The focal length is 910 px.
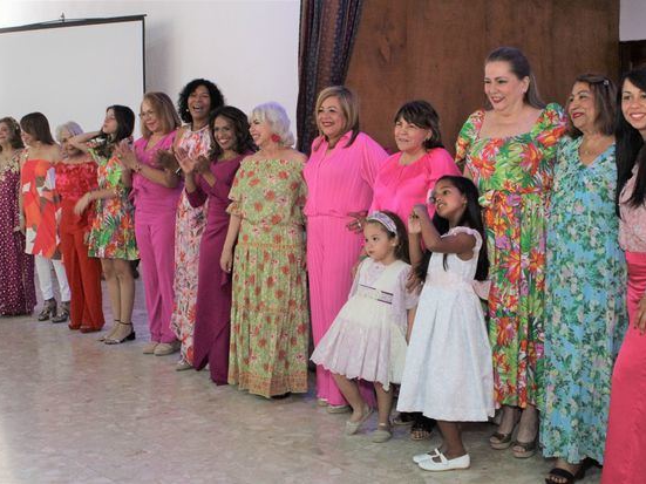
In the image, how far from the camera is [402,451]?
382cm

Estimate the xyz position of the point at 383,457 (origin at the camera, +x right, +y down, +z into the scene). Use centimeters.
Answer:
(25, 89, 375)

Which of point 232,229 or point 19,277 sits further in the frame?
point 19,277

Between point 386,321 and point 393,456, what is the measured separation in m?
0.58

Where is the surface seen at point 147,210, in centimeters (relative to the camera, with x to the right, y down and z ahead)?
(-110, -20, 571)

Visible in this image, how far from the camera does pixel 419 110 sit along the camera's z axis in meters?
3.93

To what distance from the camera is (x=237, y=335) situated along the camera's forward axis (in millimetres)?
4805

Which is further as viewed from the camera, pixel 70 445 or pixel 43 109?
pixel 43 109

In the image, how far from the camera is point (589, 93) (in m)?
3.37

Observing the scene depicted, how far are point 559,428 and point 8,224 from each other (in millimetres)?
5090

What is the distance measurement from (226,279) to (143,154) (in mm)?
1203

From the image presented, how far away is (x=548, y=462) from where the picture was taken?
12.0 feet

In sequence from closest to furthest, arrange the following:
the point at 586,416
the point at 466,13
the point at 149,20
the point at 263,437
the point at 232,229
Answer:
the point at 586,416 < the point at 263,437 < the point at 232,229 < the point at 466,13 < the point at 149,20

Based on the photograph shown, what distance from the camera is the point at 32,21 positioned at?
10187 mm

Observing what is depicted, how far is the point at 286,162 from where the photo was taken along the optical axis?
4.67 m

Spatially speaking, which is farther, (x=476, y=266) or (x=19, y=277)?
(x=19, y=277)

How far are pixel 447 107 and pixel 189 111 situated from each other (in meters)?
1.76

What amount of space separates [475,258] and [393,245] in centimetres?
49

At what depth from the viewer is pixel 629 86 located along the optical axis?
2.98 meters

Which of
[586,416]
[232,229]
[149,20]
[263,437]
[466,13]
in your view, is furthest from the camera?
[149,20]

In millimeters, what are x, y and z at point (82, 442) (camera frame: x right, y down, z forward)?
(-1060, 885, 4018)

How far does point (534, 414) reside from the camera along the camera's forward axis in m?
3.77

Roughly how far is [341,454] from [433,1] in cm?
336
